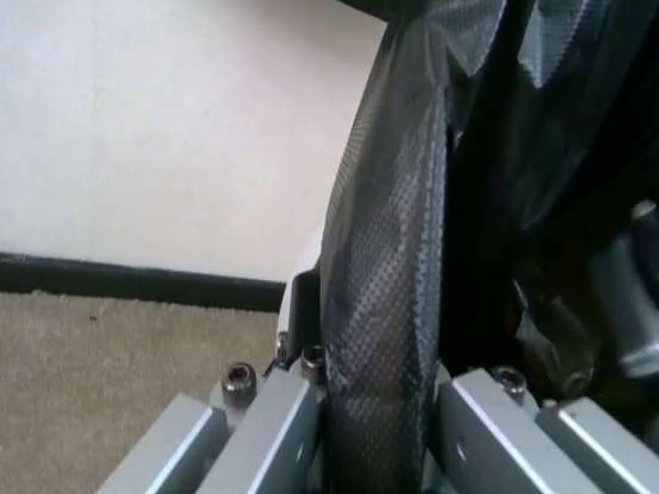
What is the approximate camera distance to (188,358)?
562 millimetres

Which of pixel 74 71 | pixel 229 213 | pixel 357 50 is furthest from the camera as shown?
pixel 229 213

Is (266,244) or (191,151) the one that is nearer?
(191,151)

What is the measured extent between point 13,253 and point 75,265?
0.237 ft

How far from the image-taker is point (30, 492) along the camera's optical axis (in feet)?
1.29

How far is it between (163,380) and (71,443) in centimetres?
12.1

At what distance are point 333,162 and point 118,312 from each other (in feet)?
1.18

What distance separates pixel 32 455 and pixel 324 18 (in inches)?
19.59

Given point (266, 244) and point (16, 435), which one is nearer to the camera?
point (16, 435)

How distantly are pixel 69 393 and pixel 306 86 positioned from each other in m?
0.42

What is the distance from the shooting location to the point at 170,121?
1.482ft

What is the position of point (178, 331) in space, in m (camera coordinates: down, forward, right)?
(0.099, 0.580, -0.233)

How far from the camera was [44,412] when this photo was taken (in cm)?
44.1

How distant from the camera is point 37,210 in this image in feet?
1.52

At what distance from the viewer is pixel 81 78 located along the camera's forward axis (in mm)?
398

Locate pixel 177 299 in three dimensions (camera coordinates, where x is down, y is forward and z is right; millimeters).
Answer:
(63, 601, -243)

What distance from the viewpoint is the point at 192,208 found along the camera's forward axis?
1.729ft

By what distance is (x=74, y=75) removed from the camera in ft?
1.29

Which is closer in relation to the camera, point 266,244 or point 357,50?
point 357,50

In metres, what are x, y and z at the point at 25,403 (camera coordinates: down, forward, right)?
(0.141, 0.438, -0.367)

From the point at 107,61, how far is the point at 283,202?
256 mm

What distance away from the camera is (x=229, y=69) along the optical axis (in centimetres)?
43.7

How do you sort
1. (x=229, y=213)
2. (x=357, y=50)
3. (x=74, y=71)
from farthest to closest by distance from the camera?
(x=229, y=213), (x=357, y=50), (x=74, y=71)
